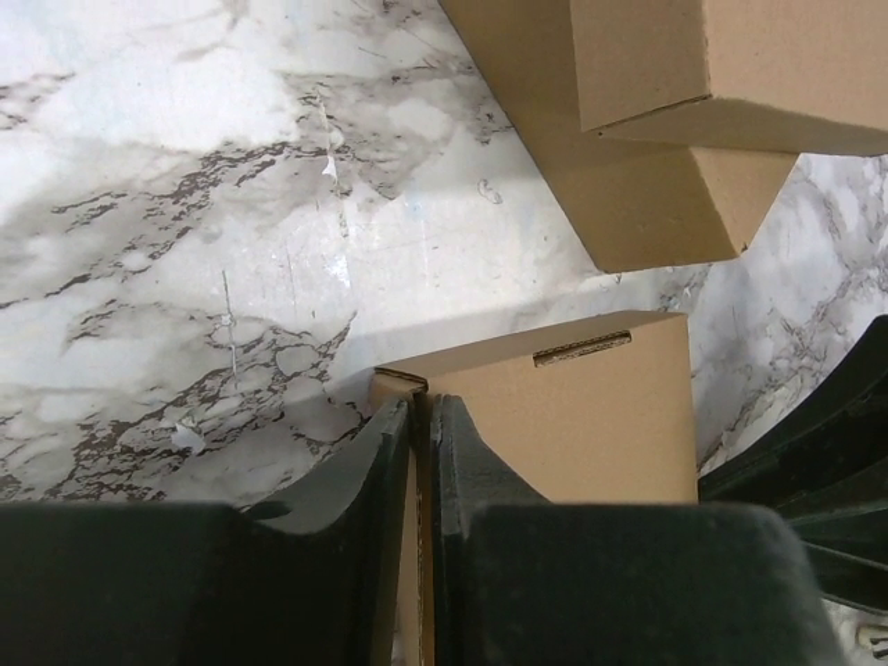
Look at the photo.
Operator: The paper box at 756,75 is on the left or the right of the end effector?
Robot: Should be right.
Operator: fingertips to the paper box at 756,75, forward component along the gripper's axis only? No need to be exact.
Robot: Close to 4 cm.
